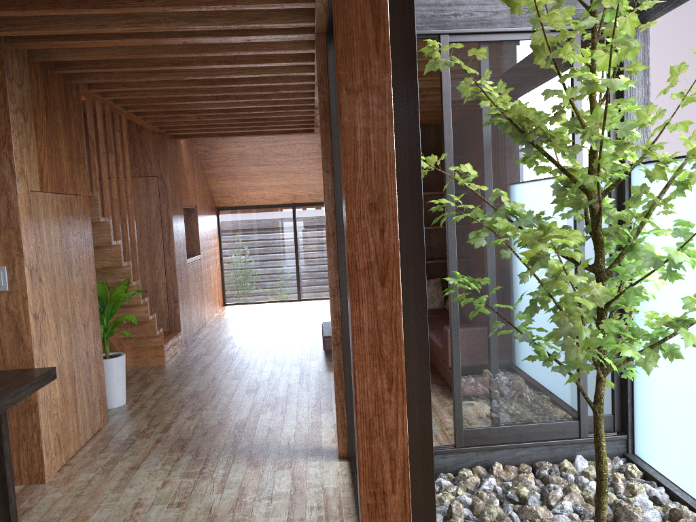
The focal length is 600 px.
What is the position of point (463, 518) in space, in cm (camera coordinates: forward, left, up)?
(286, -50, -121)

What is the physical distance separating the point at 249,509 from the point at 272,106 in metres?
3.41

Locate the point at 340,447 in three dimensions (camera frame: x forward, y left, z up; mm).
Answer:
(3348, 94, -1017)

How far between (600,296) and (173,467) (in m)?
2.47

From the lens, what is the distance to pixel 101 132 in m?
4.51

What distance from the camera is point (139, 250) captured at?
643 centimetres

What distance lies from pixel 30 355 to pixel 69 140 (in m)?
1.41

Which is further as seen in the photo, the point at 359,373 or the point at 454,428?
the point at 454,428

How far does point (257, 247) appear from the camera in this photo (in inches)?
375

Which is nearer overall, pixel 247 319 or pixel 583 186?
pixel 583 186

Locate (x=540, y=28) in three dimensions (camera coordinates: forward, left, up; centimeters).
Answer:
(245, -74, 96)

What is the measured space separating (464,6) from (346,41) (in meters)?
2.35

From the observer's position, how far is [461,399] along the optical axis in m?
3.37

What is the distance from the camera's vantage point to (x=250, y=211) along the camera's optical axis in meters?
9.47

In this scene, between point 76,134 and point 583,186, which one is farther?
point 76,134

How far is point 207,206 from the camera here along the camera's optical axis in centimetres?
861

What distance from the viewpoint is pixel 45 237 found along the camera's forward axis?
3.37 metres

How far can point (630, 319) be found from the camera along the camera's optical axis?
240 cm

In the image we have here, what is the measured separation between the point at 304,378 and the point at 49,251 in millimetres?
2322

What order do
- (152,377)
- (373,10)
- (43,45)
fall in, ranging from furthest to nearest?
(152,377) → (43,45) → (373,10)

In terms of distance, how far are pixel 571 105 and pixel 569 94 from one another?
4cm

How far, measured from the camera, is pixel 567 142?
2331 mm

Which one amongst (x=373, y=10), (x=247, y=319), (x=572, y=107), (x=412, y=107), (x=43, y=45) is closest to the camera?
(x=373, y=10)
